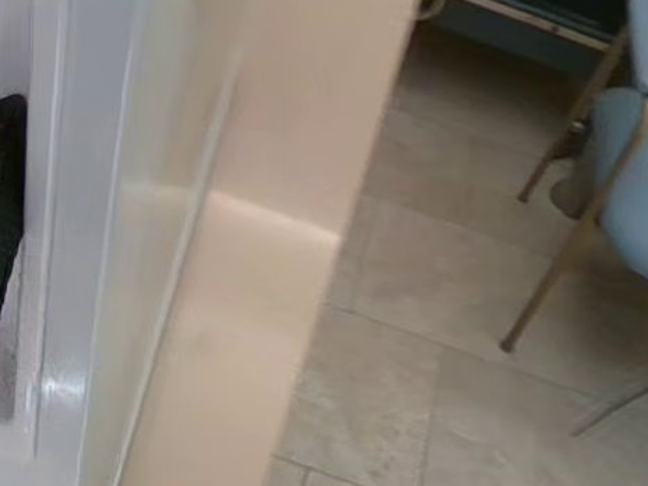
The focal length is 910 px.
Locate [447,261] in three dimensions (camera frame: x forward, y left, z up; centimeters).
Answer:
(201.3, -26.5, -3.8)

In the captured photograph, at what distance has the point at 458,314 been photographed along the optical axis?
6.282 ft

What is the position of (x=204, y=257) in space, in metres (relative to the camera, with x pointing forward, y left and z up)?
(0.447, 0.060, -0.007)

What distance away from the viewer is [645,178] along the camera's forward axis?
1573 millimetres

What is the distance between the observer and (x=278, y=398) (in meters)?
0.401

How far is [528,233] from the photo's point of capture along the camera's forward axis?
2.154m

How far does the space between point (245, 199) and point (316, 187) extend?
43 mm

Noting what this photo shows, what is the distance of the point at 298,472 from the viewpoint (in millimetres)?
1542

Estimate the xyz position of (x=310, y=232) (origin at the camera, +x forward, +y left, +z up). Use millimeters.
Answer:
(475, 8, 6)

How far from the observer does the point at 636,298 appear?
210.7 cm

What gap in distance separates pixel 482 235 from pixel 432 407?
51.4 cm

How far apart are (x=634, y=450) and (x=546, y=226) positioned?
1.905 feet

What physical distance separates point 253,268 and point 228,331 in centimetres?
4.3

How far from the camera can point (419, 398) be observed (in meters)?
1.740

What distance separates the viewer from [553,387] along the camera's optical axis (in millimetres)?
1869

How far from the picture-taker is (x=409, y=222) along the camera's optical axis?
2.054 meters
